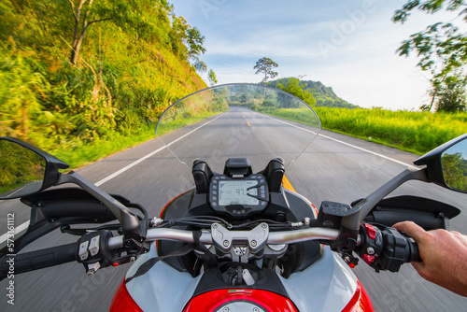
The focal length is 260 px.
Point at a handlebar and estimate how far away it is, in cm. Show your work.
Pixel: (209, 241)
Opposite edges: (108, 241), (359, 239)
Size in pixels = √((359 − 108)² + (241 − 239)²) = 251 px
Physical size ≈ 44.3 cm
Distance = focal length × physical size / size in pixels = 260 × 44.3 / 251 = 45.9 cm
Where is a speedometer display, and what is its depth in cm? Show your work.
Pixel: (238, 194)
Opposite edges: (209, 194), (268, 194)
Size in pixels = 268 − 209 = 59 px
Physical size ≈ 13.6 cm
Distance = focal length × physical size / size in pixels = 260 × 13.6 / 59 = 59.9 cm
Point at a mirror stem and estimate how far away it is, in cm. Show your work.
Pixel: (379, 195)
Opposite edges: (341, 225), (425, 168)
Size in pixels = √((425 − 341)² + (225 − 168)²) = 102 px
Physical size ≈ 17.6 cm
Distance = focal length × physical size / size in pixels = 260 × 17.6 / 102 = 44.9 cm
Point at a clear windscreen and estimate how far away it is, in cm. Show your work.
Pixel: (238, 125)
Opposite edges: (156, 129), (318, 123)
Size in pixels = √((318 − 156)² + (129 − 123)²) = 162 px
Physical size ≈ 44.1 cm
Distance = focal length × physical size / size in pixels = 260 × 44.1 / 162 = 70.8 cm
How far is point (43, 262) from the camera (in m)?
0.436
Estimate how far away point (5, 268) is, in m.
0.411
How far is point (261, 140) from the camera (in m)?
0.726
